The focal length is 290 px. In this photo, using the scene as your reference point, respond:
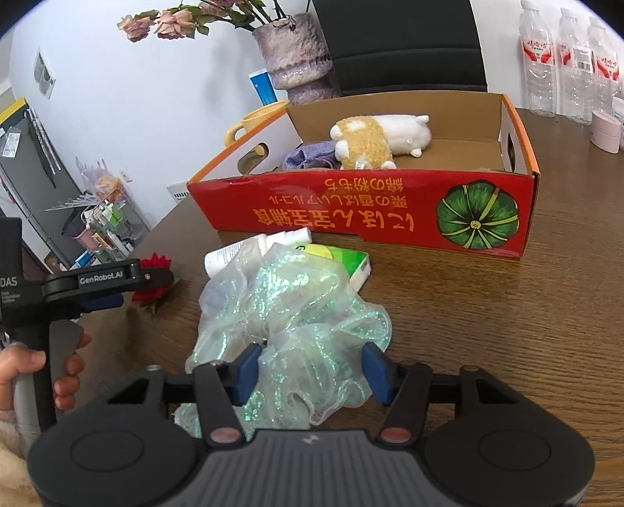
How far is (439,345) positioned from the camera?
158mm

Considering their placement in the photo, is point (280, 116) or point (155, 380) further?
point (280, 116)

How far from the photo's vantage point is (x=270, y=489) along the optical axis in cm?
4.0

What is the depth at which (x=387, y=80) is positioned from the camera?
382mm

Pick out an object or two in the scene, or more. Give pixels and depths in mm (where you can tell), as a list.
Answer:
- red cardboard box [366, 207]: 207 mm
- crumpled iridescent green mesh fabric [289, 307]
- green carton [346, 262]
- white plastic bottle [223, 259]

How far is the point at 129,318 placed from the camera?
28.5 centimetres

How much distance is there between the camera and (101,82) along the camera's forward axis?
79.0 cm

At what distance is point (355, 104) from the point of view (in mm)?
351

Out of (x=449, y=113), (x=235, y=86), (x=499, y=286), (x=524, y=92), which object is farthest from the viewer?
(x=235, y=86)

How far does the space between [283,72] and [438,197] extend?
460mm

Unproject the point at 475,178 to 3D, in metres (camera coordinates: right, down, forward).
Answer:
(0.098, -0.062, 0.146)

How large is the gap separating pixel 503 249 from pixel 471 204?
4.5 centimetres

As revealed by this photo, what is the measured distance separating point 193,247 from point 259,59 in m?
0.553

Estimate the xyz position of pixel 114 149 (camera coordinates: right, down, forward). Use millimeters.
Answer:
(-1041, -696, 1143)

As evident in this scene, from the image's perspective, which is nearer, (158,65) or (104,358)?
(104,358)

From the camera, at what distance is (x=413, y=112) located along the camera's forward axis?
0.322m

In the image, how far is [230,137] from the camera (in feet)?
1.568

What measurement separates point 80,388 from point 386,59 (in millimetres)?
620
